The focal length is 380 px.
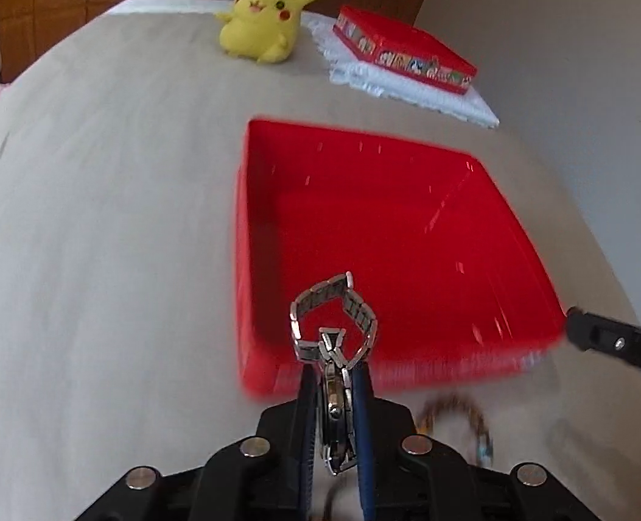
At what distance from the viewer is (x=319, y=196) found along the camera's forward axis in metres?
0.375

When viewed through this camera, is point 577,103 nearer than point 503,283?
No

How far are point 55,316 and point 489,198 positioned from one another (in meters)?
0.397

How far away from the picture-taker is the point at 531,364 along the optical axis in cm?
30.5

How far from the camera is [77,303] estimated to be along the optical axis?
23.6 centimetres

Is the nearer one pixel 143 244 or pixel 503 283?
pixel 143 244

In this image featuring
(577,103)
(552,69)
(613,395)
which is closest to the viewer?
(613,395)

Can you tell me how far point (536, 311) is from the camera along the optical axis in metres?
0.276

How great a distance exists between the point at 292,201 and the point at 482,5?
1932 millimetres

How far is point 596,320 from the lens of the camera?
0.509 ft

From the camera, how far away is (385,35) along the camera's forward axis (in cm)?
65.4

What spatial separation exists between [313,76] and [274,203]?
0.336 metres

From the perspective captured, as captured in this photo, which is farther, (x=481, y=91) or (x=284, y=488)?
(x=481, y=91)

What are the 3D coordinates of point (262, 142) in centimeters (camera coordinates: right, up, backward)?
(-5.7, 11.3, -34.5)

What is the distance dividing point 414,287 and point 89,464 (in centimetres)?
29.4

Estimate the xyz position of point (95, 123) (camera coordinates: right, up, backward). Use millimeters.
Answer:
(-268, 166, -366)

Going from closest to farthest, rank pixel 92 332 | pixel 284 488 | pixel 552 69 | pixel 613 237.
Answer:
1. pixel 284 488
2. pixel 92 332
3. pixel 613 237
4. pixel 552 69

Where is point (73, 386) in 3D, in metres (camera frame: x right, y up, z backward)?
(-0.165, -0.081, -0.199)

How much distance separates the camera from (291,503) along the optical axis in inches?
2.38

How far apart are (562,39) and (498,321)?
1392 millimetres

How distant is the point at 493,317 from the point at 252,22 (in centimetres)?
53.2

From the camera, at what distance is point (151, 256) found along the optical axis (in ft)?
0.916

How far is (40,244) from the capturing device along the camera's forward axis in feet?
0.836
